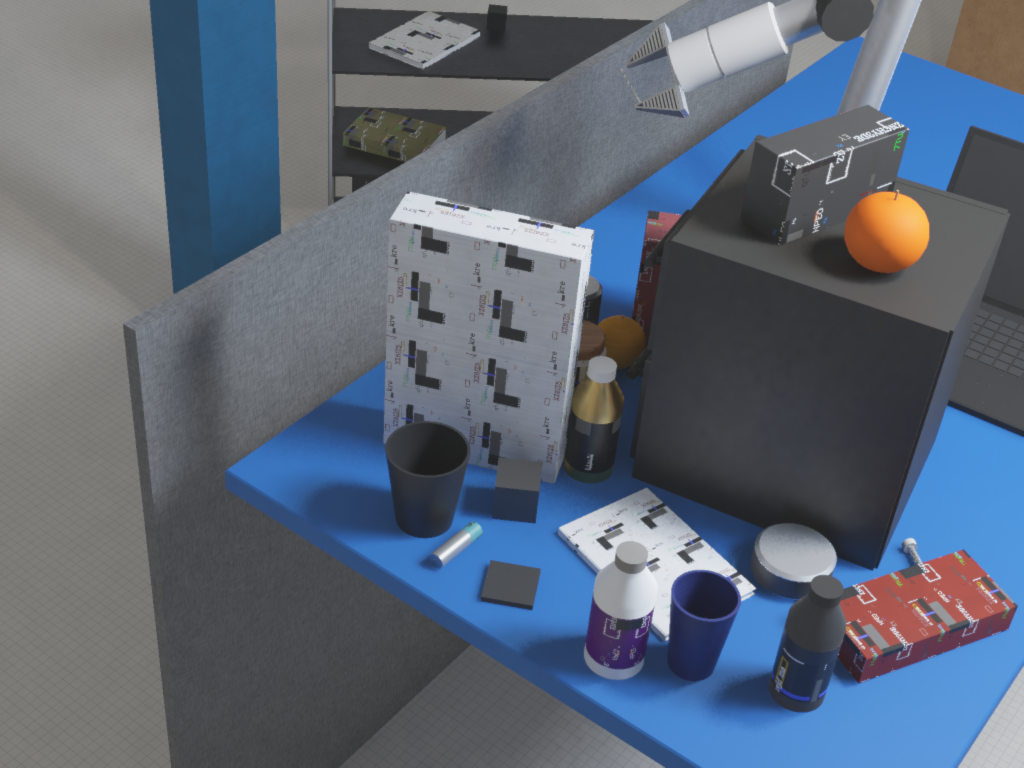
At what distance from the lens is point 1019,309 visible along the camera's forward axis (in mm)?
1964

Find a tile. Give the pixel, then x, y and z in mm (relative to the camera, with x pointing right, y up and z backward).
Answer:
(510, 585), at (-2, -205, -1529)

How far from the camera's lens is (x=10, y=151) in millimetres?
3904

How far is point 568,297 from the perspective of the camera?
4.943 feet

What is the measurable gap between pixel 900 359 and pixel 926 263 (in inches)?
4.51

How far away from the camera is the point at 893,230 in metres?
1.417

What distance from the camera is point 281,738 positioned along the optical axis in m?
2.272

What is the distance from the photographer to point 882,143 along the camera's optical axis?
150.0 cm

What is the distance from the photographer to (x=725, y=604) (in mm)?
1442

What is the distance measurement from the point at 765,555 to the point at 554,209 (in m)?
0.850

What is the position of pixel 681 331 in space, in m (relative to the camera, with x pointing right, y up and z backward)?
(0.173, 0.054, -1.539)

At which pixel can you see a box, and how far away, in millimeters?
(485,327), 1557 millimeters

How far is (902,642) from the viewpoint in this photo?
57.74 inches

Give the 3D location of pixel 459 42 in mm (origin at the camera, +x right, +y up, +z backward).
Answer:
(-118, 769, -3390)

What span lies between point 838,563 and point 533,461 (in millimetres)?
342

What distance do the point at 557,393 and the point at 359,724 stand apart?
3.571ft

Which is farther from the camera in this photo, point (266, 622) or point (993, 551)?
point (266, 622)

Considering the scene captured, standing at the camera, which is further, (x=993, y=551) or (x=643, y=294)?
(x=643, y=294)

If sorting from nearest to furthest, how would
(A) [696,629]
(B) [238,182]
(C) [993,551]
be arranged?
1. (A) [696,629]
2. (C) [993,551]
3. (B) [238,182]
